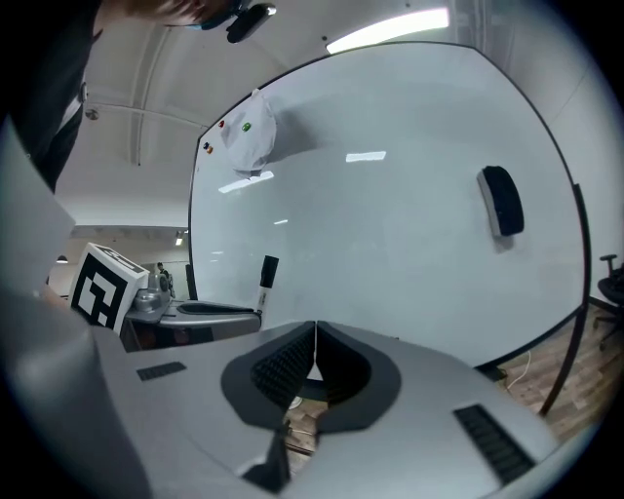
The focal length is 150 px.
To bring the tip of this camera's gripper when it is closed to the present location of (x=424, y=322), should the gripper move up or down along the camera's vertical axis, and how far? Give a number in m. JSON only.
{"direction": "down", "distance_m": 0.066}

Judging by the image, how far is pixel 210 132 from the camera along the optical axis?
43.9cm

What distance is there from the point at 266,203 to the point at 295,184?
0.256 ft

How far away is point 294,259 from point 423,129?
1.168 ft

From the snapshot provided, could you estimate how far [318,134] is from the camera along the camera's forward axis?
26.7cm

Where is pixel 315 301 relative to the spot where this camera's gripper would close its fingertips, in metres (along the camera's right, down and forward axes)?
(0.009, 0.044, 0.154)

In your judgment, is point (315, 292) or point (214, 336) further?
point (315, 292)

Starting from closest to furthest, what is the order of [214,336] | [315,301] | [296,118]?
1. [214,336]
2. [315,301]
3. [296,118]

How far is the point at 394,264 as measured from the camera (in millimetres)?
215

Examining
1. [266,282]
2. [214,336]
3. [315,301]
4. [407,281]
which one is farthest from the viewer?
[315,301]

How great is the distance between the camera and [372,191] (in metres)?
0.229

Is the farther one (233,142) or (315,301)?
(233,142)

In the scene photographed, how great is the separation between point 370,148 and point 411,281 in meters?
0.241

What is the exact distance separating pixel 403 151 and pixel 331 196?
0.154 m

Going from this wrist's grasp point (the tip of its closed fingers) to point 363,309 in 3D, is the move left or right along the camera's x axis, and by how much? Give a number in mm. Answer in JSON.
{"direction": "right", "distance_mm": 89}

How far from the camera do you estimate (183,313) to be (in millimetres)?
112

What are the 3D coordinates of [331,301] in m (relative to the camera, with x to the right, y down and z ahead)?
(0.031, 0.093, 0.250)

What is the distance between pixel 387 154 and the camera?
0.716 ft

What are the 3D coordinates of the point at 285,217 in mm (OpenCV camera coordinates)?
(-58, -63, 289)

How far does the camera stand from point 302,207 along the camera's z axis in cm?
27.5

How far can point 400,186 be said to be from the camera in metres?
0.212

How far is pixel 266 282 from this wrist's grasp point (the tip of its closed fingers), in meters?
0.083

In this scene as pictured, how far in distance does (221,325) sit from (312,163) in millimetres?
300

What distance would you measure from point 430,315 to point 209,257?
0.545 meters

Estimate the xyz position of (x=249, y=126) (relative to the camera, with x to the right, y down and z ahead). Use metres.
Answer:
(-0.194, -0.367, 0.341)

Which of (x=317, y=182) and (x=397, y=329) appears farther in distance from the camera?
(x=317, y=182)

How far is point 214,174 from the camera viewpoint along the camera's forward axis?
1.295 ft
